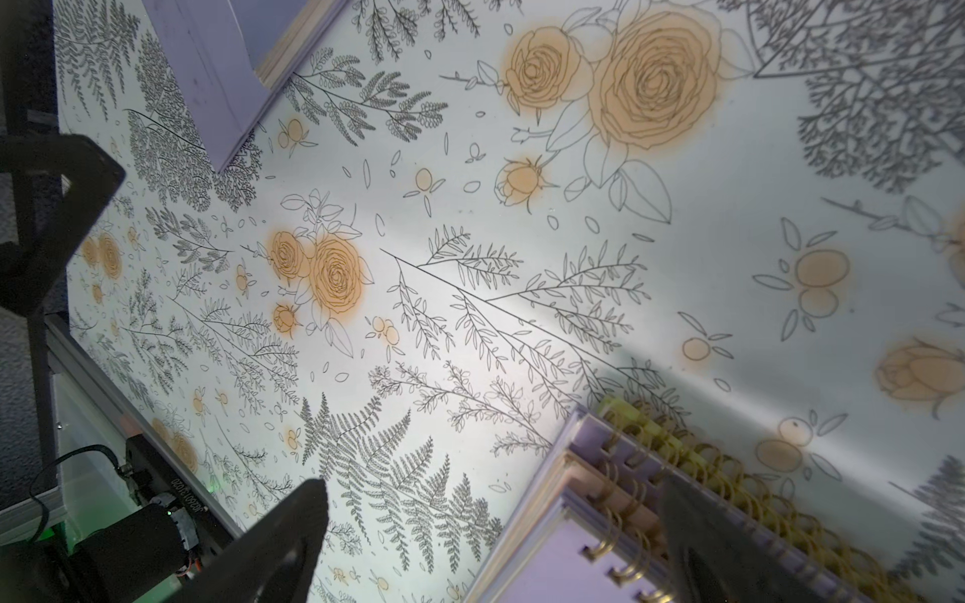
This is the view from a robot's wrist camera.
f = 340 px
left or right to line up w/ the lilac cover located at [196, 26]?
left
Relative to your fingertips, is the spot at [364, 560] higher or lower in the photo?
lower
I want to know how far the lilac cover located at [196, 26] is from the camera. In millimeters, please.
204 mm
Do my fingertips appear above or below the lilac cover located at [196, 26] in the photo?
below
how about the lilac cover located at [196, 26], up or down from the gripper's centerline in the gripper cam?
up
